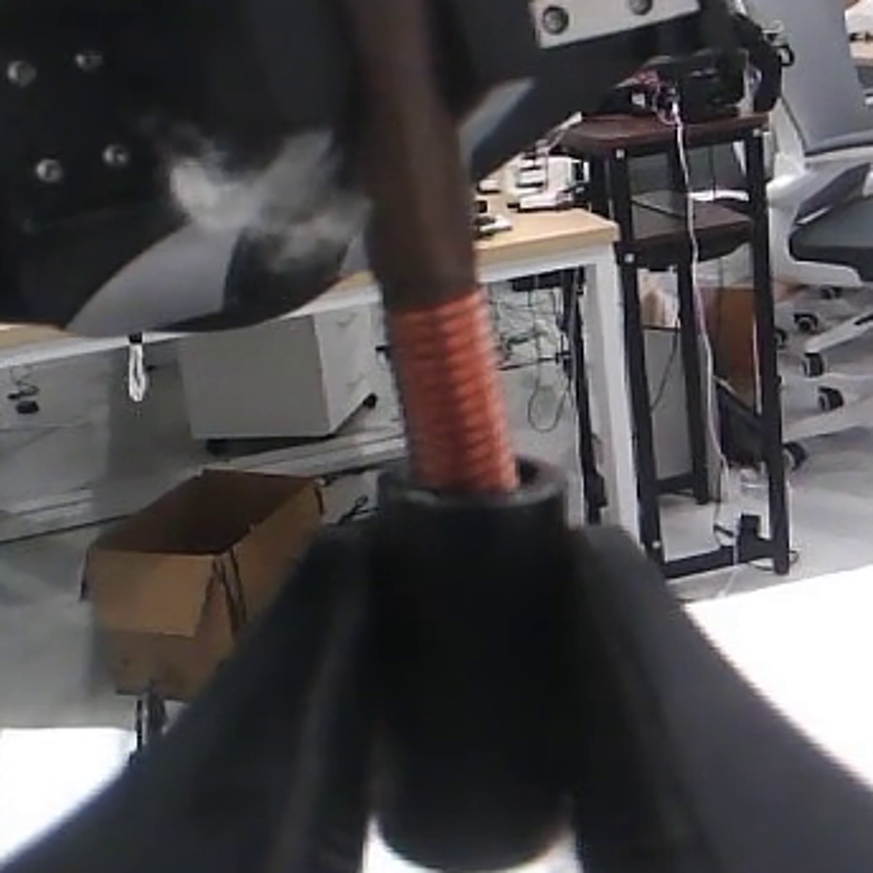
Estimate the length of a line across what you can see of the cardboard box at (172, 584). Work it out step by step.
Actual size ≈ 42.6 cm
Endpoints: (109, 666), (259, 474)
Size in pixels = sqrt((259 - 109)^2 + (666 - 474)^2) = 244 px
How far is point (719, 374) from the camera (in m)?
2.640
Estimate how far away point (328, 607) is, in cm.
9.8
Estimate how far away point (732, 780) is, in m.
0.076
